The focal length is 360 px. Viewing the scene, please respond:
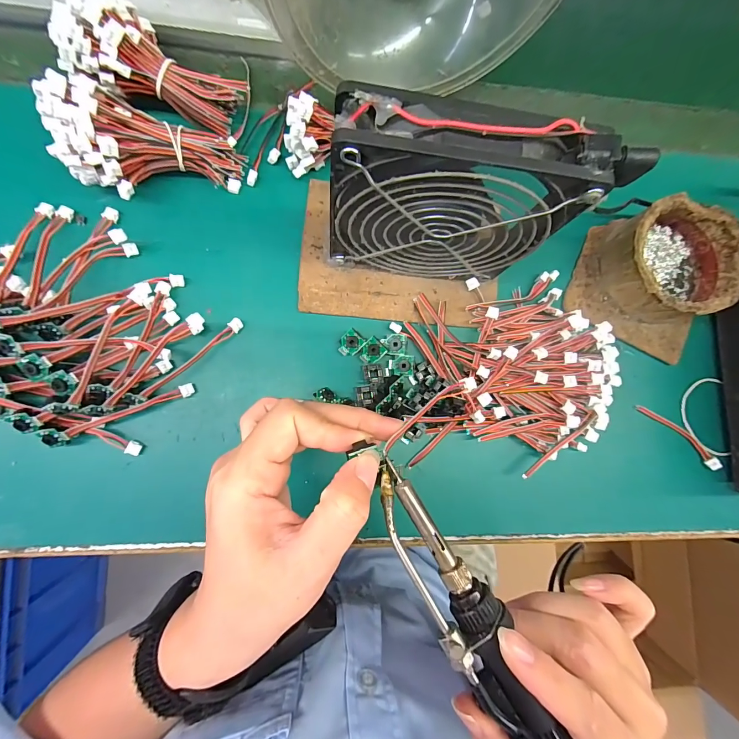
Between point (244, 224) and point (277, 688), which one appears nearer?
point (277, 688)

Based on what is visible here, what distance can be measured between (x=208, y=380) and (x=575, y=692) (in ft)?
0.80

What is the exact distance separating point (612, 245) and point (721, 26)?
25.5 centimetres

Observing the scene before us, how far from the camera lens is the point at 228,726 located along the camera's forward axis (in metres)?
0.18

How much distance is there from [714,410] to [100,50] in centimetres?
49.0

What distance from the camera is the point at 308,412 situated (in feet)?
0.51

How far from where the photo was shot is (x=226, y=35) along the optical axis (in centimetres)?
25.4

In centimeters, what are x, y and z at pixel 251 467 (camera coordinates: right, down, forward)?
(-4.7, 3.9, 14.1)

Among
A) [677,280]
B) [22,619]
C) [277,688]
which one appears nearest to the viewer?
[277,688]

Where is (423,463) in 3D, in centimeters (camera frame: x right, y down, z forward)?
(3.8, 6.6, 25.0)

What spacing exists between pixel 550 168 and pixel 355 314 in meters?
0.14

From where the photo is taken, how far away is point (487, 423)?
247mm

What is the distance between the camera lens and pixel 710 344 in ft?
0.94

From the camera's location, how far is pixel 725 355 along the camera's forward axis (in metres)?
0.28

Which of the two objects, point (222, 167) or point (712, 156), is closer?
point (222, 167)

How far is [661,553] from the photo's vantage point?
0.87m

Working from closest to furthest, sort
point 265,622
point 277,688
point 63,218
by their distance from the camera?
point 265,622 → point 277,688 → point 63,218

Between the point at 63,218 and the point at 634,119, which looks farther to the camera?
the point at 634,119

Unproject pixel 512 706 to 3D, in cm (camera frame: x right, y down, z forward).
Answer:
(6.1, 14.3, 15.1)

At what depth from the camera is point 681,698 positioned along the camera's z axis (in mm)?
843

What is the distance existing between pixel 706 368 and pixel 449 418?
22.0 centimetres

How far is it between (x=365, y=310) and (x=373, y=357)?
3.5 centimetres

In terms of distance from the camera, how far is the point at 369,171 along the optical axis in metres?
0.15
